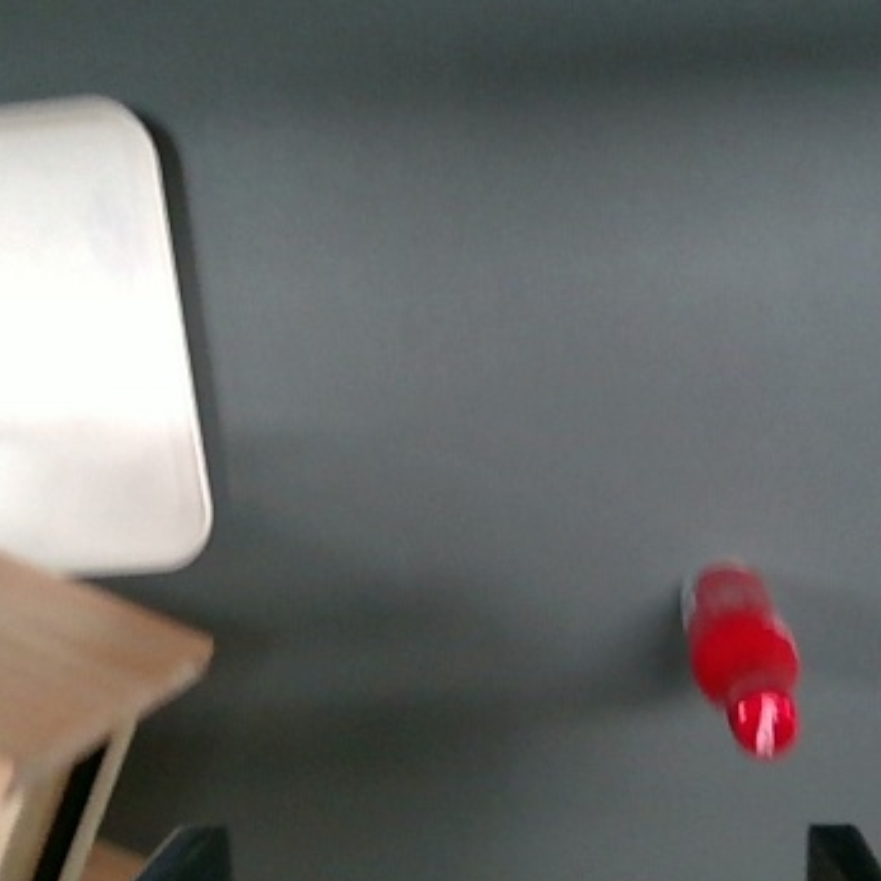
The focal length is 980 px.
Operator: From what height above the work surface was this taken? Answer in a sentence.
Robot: The camera is 58.3 centimetres above the work surface.
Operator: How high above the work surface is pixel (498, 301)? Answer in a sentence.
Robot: Relative to the work surface, the height of pixel (498, 301) is 0.0 centimetres.
